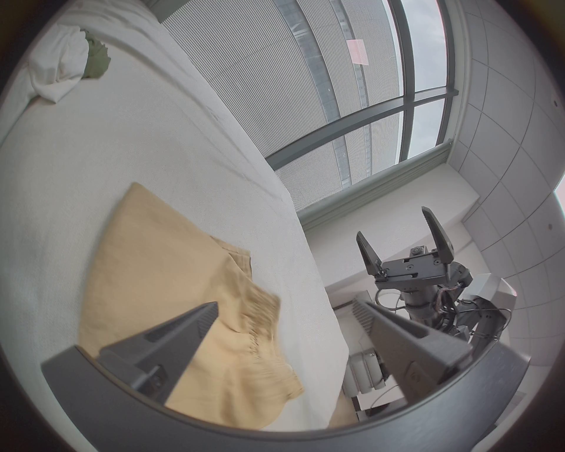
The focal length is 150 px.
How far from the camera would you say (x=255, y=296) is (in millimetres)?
202

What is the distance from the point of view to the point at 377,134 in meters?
1.255

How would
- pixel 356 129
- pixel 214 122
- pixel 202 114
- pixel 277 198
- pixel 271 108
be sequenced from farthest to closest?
pixel 356 129 > pixel 271 108 > pixel 277 198 > pixel 214 122 > pixel 202 114

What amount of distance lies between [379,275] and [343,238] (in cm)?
175.3

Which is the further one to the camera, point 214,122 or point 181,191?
point 214,122

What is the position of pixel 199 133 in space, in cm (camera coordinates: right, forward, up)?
(-20.6, 31.0, 22.9)

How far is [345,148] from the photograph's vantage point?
4.304 ft

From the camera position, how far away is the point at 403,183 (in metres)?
1.708

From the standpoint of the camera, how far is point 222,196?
0.310 m

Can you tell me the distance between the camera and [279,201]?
0.845 metres

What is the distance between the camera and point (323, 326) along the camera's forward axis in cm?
52.1

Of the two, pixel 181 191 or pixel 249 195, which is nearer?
pixel 181 191

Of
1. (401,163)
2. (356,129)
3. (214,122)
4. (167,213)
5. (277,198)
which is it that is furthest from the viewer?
(401,163)

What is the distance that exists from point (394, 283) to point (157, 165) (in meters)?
0.375

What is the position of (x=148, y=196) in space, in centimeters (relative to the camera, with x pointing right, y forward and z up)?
(-13.5, 12.0, 3.0)

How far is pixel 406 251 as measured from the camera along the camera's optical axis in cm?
153.7

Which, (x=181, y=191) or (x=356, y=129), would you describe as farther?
(x=356, y=129)

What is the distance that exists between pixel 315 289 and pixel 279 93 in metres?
1.291

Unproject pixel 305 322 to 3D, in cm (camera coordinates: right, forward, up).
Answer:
(6.4, 38.8, -27.6)

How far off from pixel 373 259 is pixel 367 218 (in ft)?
6.102

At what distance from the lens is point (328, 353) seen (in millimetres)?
429

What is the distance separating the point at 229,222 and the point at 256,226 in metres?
0.116
